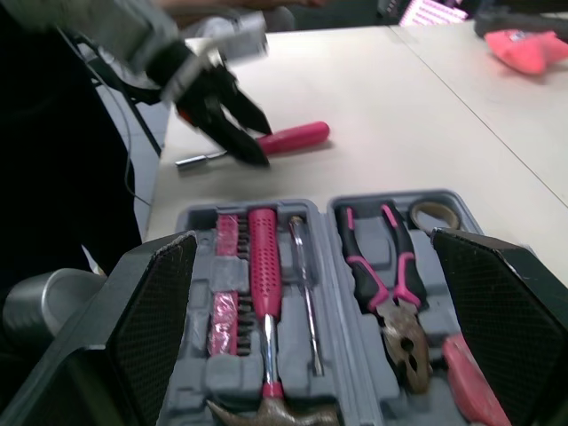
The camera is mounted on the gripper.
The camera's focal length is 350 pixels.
What's the distance to the pink dotted handle at pixel [264, 259] from the camera position? Tell me briefly.
Answer:
Around 26.3 cm.
What's the distance to the tool case from the camera position? Tell me briefly.
Answer:
Around 19.9 cm.
What's the distance to the pliers at pixel [397, 311] from the camera position? Tell me briefly.
Answer:
Around 23.2 cm.
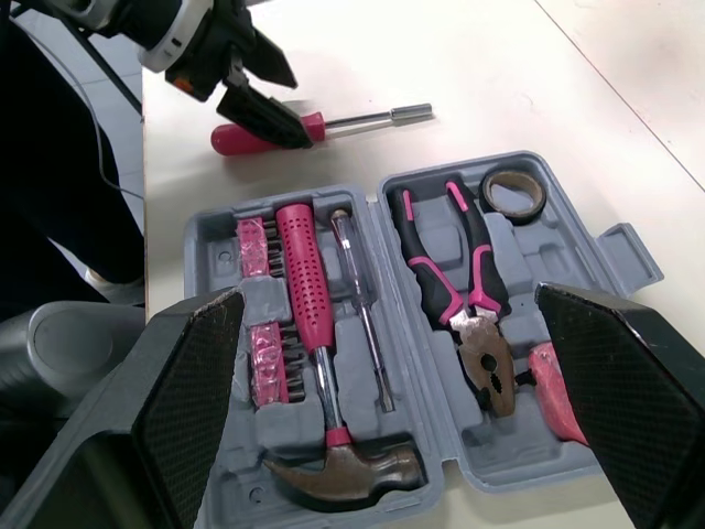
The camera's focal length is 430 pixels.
What's the distance to the hammer from the camera position? Tell me briefly.
Answer:
Around 20.6 cm.
What's the distance to the pink dotted handle at pixel [306, 283] from the camera position? Tell me briefly.
Answer:
Around 25.5 cm.
What's the distance to the pliers from the camera position? Tell me briefly.
Answer:
Around 23.2 cm.
